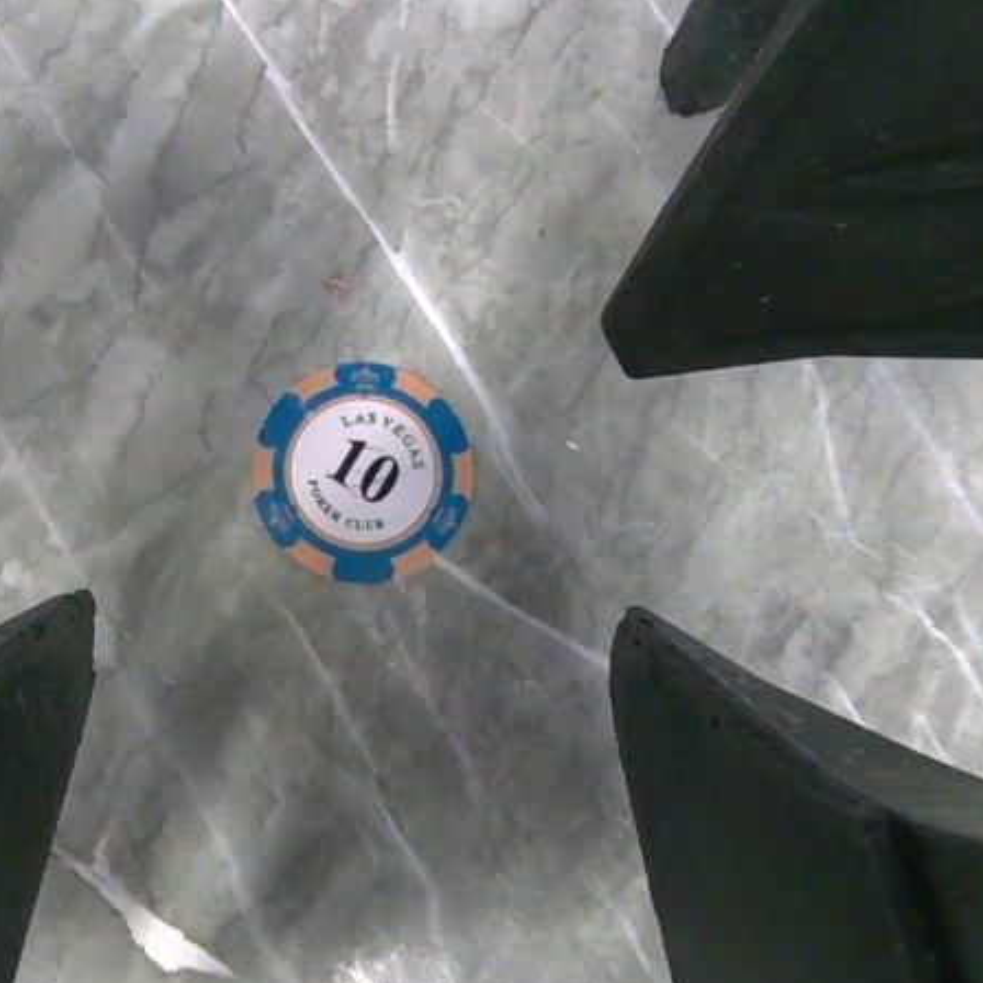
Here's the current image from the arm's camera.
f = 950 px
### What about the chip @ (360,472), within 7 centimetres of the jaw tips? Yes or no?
Yes

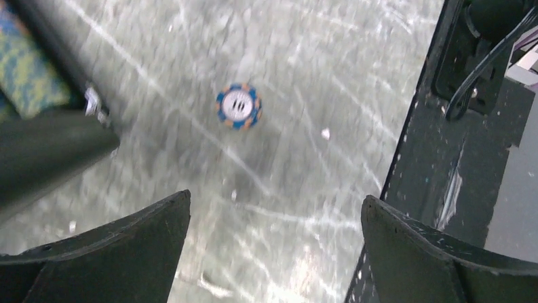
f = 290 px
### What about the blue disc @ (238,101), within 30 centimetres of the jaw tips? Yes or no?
Yes

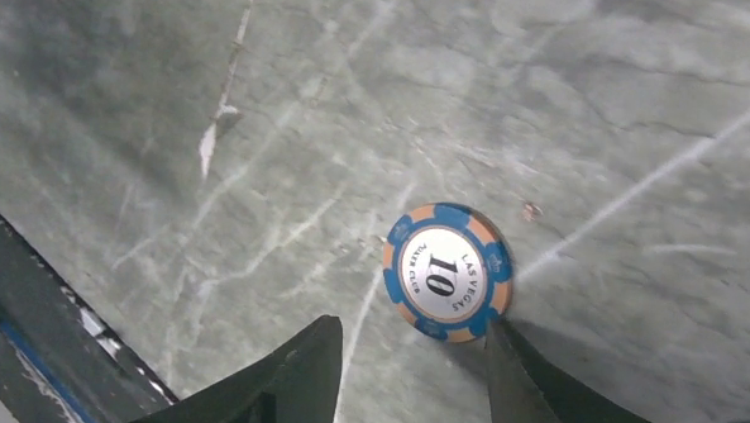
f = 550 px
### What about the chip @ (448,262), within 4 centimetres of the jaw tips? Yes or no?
Yes

